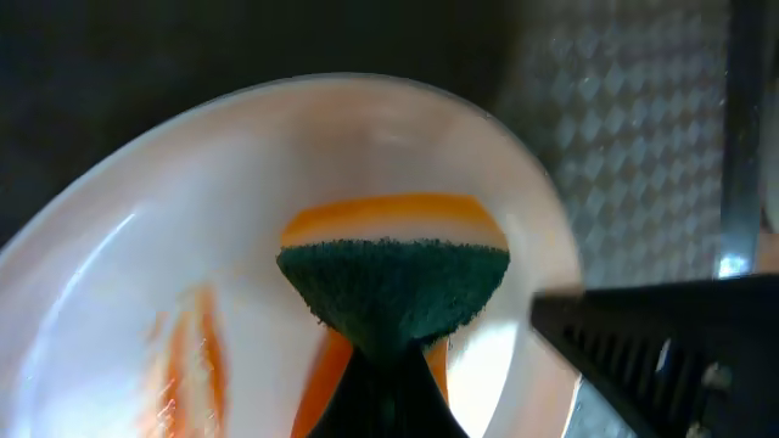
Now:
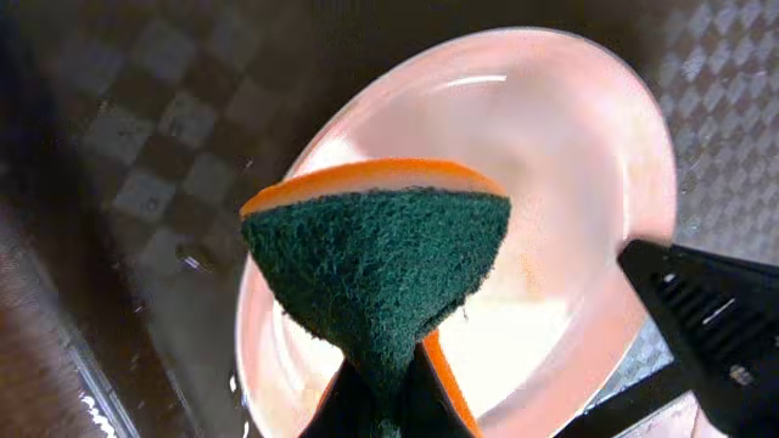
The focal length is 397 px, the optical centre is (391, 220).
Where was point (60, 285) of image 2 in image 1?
out of view
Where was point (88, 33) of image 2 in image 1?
out of view
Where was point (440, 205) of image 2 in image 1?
moved
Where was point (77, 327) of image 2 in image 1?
out of view
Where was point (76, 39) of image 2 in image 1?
out of view
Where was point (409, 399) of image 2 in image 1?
on the gripper
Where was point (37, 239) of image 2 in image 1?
out of view
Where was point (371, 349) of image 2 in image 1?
on the gripper
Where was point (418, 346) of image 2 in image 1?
on the gripper
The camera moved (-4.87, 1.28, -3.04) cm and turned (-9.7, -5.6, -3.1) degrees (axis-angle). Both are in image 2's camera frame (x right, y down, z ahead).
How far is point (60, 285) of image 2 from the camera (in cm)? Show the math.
Same point in image 1: out of view, so can't triangulate
Depth ≈ 11.0 cm
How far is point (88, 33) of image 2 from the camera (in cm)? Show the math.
Same point in image 1: out of view, so can't triangulate
Depth ≈ 9.5 cm
